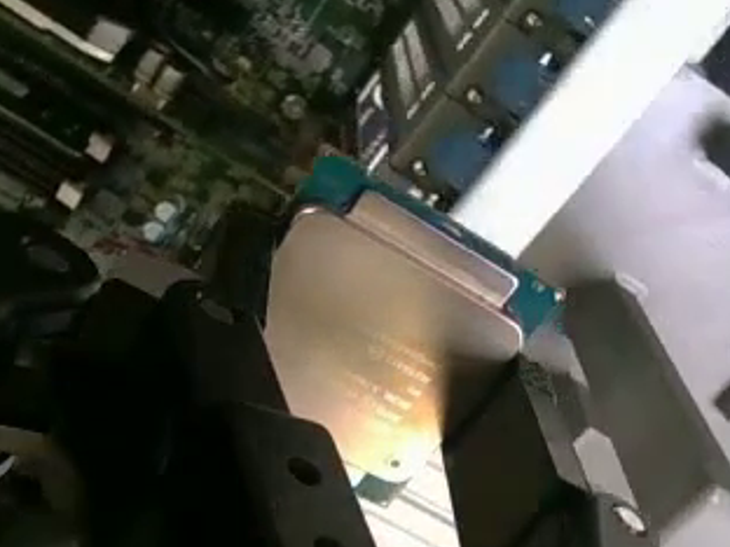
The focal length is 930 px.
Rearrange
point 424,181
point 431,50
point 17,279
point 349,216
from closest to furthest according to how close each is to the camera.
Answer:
point 17,279 < point 349,216 < point 424,181 < point 431,50

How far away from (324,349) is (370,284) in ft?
0.042

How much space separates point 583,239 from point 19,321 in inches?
11.67

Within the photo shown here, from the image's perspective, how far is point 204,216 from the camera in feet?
1.123

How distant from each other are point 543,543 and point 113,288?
0.064 m

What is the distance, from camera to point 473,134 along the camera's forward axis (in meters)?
0.210

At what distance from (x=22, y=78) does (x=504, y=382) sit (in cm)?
23.1

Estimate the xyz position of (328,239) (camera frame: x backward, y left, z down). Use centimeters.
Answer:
(-14.0, 0.5, -0.5)

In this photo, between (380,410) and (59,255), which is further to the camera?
(380,410)

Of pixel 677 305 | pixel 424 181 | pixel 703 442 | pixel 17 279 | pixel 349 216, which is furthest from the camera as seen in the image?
pixel 677 305

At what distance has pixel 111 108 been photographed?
1.057ft

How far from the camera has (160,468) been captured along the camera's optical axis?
0.322ft

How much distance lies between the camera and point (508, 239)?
7.17 inches

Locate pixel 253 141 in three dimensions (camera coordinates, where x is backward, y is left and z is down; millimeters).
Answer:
(-279, 33, -39)

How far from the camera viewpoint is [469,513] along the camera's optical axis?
0.138m

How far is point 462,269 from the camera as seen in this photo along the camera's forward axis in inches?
5.62

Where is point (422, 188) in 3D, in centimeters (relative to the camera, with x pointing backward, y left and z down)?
(-22.2, -1.3, -2.0)

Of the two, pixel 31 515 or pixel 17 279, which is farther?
pixel 31 515

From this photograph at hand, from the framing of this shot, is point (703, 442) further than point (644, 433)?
No

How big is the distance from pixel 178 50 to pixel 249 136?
55 millimetres

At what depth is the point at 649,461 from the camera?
0.285 metres

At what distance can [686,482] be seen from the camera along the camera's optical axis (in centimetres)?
26.2

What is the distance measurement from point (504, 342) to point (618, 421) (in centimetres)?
18.3
